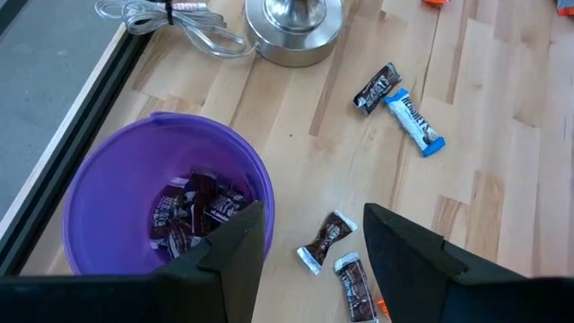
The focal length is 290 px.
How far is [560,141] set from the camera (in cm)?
39.7

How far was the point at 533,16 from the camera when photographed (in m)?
0.449

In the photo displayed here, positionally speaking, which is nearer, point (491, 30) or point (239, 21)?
point (239, 21)

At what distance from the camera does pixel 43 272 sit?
0.943 feet

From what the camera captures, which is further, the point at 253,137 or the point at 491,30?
the point at 491,30

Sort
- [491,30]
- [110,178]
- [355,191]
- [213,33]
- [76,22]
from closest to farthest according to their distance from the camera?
[110,178]
[355,191]
[213,33]
[491,30]
[76,22]

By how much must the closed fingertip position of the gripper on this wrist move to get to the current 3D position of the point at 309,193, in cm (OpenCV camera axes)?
(1.4, 1.5, 22.9)

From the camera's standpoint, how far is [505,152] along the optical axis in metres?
0.383

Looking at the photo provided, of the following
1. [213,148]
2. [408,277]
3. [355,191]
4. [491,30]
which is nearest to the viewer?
[408,277]

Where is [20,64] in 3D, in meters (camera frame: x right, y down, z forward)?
(-1.123, -0.418, 1.199)

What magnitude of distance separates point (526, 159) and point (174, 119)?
436 mm

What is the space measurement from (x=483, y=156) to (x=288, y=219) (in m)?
0.271

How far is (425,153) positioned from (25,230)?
44.0 centimetres

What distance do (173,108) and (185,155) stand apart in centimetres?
9.2

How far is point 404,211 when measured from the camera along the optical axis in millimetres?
346

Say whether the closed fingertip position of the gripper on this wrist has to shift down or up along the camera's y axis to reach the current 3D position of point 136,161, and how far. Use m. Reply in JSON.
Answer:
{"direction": "up", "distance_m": 0.021}

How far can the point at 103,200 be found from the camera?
23.2 cm

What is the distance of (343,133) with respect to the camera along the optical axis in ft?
1.190

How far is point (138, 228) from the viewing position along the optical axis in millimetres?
291

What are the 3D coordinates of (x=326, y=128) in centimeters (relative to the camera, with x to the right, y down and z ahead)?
(4.7, -4.4, 36.2)

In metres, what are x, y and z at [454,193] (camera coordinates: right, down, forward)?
(0.205, 0.036, 0.359)

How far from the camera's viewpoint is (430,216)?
348 millimetres

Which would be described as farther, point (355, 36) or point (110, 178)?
point (355, 36)

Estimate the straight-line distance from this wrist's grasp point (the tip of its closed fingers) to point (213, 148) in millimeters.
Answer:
180

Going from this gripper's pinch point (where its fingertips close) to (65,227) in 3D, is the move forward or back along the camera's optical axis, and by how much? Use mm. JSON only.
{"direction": "forward", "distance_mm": 85}

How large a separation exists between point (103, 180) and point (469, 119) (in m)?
0.428

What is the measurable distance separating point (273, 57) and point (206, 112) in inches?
4.26
